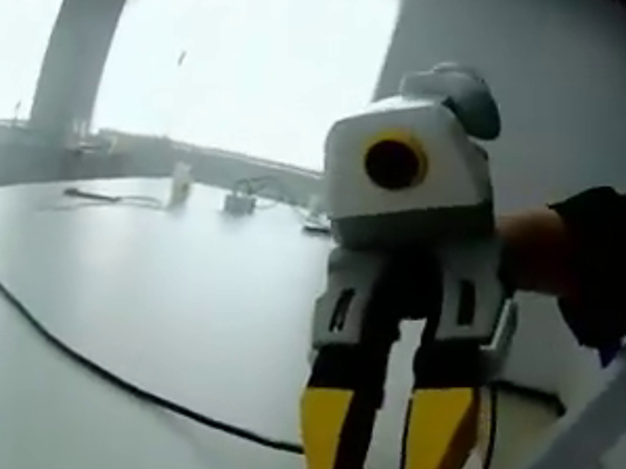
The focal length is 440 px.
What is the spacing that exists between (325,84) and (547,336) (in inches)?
73.27

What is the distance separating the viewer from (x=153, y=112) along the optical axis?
2.552 metres

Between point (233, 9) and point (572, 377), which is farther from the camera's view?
point (233, 9)

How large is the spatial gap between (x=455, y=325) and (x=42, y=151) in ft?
9.030

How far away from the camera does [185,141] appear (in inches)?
99.48

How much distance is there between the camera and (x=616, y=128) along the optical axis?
1.999 m

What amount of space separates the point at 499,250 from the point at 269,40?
8.260 ft

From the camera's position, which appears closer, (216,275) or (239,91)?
(216,275)

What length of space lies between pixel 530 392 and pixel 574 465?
2.364 m

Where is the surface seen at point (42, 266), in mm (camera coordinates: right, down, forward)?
(-374, 26, 530)

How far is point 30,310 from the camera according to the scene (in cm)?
39.9

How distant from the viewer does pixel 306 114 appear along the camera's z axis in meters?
2.403

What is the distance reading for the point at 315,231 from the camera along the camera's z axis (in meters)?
1.347

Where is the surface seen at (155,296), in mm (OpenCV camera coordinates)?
(-198, 71, 529)

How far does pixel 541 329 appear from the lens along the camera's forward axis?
7.138 ft

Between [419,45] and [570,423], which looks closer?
[570,423]

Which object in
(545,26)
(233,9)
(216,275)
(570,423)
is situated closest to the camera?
(570,423)

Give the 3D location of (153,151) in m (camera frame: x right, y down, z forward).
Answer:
(-0.955, -0.527, 2.533)

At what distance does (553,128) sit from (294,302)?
206.2 cm

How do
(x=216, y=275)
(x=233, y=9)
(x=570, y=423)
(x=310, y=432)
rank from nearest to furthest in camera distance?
(x=310, y=432)
(x=570, y=423)
(x=216, y=275)
(x=233, y=9)

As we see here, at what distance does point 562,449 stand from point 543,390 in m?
2.370

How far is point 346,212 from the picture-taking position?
8.05 inches

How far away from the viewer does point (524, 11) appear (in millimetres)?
2073
